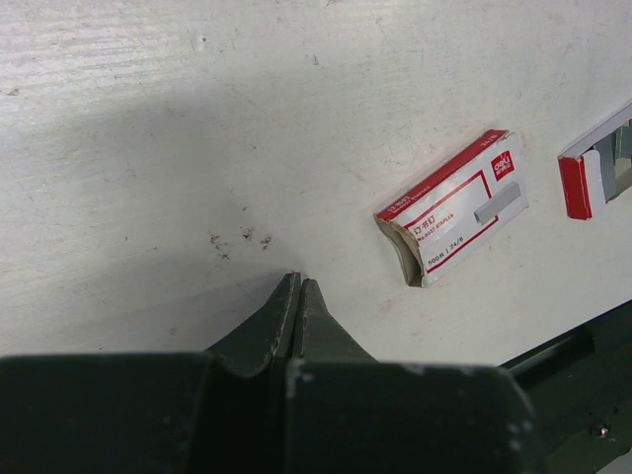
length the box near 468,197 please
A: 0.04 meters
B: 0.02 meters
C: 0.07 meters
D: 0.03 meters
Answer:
C
